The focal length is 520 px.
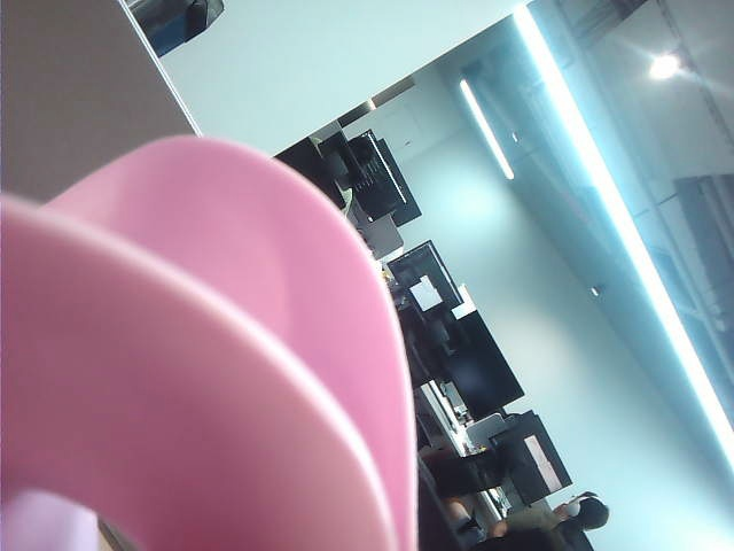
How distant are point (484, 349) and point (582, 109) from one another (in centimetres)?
197.7

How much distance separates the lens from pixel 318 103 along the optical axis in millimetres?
2137

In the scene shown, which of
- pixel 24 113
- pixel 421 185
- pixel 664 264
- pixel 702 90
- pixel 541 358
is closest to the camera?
pixel 24 113

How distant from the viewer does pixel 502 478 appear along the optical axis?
3267 millimetres

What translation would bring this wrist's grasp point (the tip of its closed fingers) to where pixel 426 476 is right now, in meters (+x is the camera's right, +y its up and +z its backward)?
(0.352, -1.288, -3.320)

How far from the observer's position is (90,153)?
1.718ft

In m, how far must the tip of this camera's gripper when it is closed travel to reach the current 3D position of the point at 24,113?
0.577

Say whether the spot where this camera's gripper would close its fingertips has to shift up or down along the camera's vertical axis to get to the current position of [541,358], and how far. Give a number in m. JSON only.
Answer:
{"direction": "down", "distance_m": 0.746}

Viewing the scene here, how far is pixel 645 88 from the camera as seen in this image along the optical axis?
3384 millimetres

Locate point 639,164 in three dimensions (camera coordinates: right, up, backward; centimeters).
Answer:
(192.0, 78.8, -378.7)

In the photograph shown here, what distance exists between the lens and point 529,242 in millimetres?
5177

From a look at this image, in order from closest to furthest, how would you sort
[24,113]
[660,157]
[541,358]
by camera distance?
[24,113], [660,157], [541,358]

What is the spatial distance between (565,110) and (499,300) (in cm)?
186.6

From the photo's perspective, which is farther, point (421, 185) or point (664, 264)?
point (421, 185)

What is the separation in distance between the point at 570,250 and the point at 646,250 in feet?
3.432

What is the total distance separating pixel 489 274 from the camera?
513.0cm

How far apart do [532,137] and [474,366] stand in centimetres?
244.5

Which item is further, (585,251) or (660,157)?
(585,251)

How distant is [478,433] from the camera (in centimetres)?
370.4

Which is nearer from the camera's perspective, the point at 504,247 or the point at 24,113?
the point at 24,113

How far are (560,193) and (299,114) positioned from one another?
338.0cm

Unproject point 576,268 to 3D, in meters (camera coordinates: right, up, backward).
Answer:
(1.968, 0.056, -5.077)

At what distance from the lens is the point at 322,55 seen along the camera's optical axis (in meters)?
2.059

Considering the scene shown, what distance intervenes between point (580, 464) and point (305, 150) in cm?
361.6

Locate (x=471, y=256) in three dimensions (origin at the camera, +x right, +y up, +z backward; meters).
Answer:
(0.984, 0.173, -5.210)

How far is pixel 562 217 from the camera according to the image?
5004mm

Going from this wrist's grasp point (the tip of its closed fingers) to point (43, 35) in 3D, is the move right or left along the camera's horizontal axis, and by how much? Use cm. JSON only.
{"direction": "left", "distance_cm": 30.9}
